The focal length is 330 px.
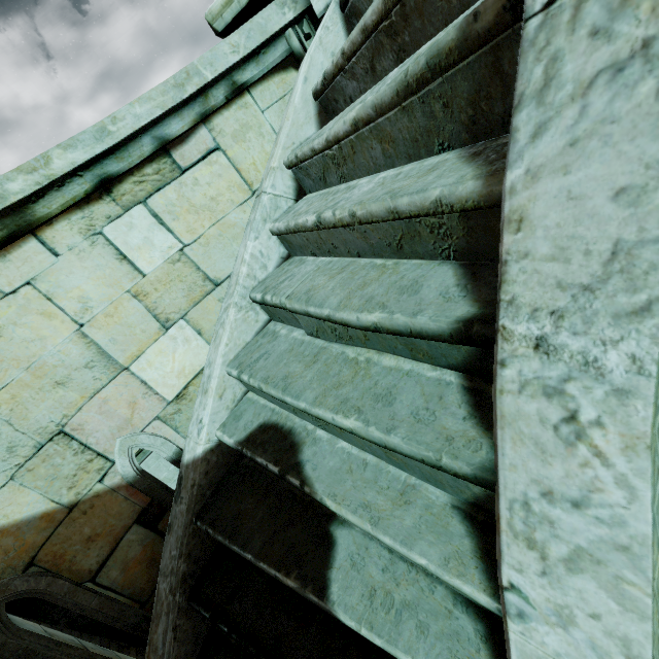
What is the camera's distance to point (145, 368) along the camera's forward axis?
2467 mm

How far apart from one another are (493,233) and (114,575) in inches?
118

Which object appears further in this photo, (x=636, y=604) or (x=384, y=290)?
(x=384, y=290)

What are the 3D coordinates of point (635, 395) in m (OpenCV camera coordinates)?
(0.49, 0.11, 0.53)

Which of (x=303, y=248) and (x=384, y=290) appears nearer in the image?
(x=384, y=290)

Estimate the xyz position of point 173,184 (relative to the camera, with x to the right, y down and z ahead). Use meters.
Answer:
(-1.18, -1.10, 2.50)

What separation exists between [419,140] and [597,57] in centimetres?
75

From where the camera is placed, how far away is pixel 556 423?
0.63m

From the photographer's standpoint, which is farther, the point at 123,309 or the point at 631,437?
the point at 123,309

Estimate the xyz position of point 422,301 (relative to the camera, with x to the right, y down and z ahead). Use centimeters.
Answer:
(30, -9, 104)

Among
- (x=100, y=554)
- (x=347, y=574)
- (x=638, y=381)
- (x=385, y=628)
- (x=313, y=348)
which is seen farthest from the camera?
(x=100, y=554)

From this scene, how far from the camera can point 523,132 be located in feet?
2.03

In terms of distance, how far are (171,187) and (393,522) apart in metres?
2.62

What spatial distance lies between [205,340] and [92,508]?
134cm

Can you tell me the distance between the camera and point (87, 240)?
225 centimetres

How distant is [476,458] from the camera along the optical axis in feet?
2.67

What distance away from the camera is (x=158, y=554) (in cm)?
243

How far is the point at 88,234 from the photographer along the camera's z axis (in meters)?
2.25

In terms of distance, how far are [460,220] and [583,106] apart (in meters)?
0.41

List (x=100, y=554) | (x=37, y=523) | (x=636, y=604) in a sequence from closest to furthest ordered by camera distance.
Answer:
(x=636, y=604) < (x=37, y=523) < (x=100, y=554)

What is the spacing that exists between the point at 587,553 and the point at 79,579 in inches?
110

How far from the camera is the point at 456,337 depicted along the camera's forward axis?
0.89m

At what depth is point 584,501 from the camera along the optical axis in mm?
608
